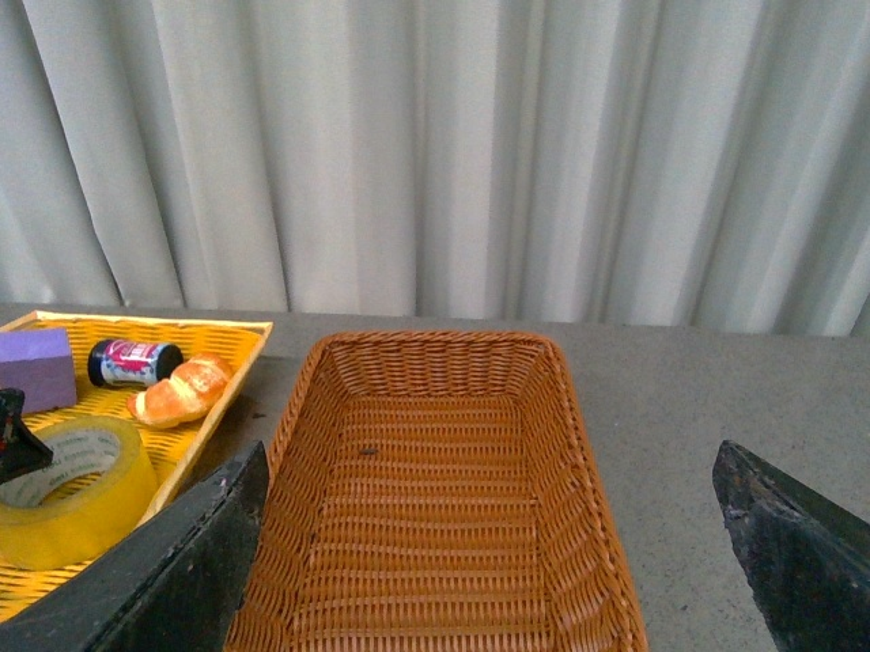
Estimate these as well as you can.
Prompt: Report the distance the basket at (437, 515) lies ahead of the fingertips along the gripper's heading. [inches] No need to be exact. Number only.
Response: 9

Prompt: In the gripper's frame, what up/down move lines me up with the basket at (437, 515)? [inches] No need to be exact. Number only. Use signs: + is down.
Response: 10

